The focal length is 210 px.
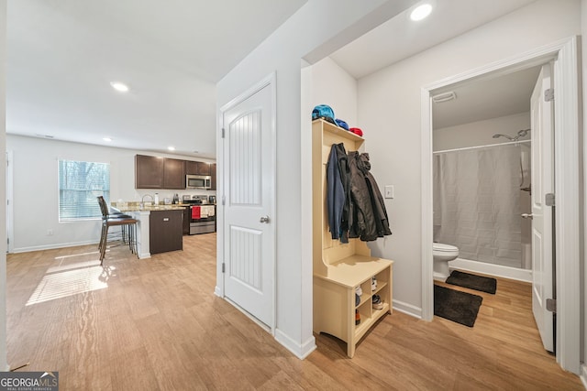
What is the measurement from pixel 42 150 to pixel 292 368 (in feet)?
20.1

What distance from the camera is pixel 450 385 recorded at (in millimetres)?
1166

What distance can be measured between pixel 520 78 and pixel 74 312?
16.0 feet

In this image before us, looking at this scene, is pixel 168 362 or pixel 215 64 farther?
pixel 215 64

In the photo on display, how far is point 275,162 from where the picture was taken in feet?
5.05

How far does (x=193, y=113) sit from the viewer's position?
303 centimetres

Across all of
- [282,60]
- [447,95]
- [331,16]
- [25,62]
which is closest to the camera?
[331,16]

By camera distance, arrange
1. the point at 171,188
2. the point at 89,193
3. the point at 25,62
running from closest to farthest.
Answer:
the point at 25,62 < the point at 89,193 < the point at 171,188

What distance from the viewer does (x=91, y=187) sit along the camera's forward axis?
4723mm

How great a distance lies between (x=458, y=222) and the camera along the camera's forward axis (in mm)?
3166

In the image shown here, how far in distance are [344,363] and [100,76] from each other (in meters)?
3.23

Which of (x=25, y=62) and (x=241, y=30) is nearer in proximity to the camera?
(x=241, y=30)

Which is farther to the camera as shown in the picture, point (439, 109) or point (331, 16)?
point (439, 109)

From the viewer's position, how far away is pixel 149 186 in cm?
541

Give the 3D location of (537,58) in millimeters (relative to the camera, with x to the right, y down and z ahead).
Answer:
(1590, -895, 1359)

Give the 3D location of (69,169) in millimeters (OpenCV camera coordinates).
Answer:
(-4820, -552, 4492)

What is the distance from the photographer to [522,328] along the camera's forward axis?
65.0 inches

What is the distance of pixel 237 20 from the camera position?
4.69ft

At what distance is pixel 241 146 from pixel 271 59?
0.74 meters

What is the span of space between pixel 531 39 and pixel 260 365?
2.75 metres

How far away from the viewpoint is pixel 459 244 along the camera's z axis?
10.2ft

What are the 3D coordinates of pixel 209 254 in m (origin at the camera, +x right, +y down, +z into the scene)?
(-1.56, 1.09, 3.87)

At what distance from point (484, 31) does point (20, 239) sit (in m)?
7.31
